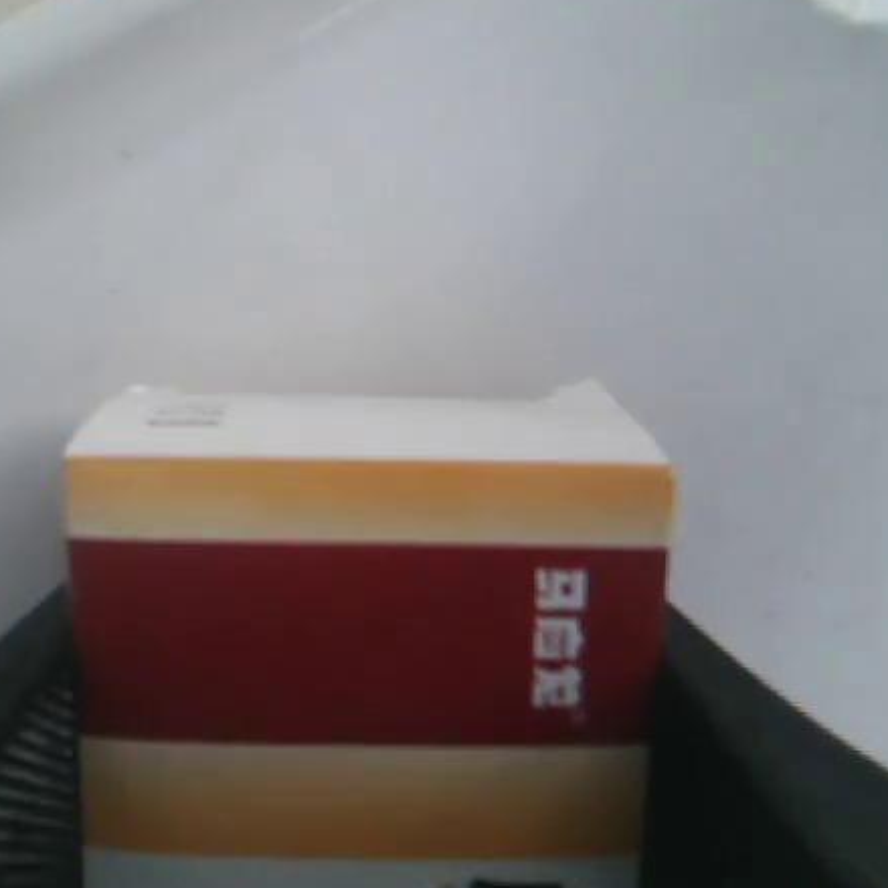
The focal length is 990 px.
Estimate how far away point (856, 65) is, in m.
0.140
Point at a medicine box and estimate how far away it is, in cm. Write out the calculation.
Position in the image: (365, 638)
Edges: (77, 646), (658, 646)
Apparent size = 658 − 77 = 581 px
Physical size ≈ 5.5 cm
Depth = focal length × physical size / apparent size = 990 × 5.5 / 581 = 9.4 cm
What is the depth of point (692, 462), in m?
0.143
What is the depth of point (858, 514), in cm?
14.8
